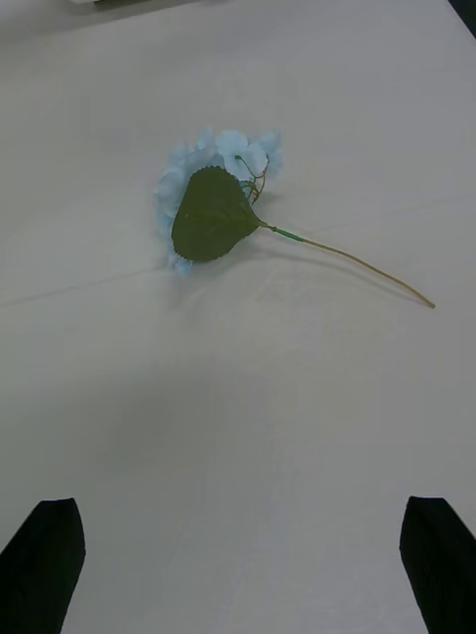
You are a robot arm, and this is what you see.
Q1. To grasp the big green leaf, what opening width is needed?
A1. Around 8.3cm

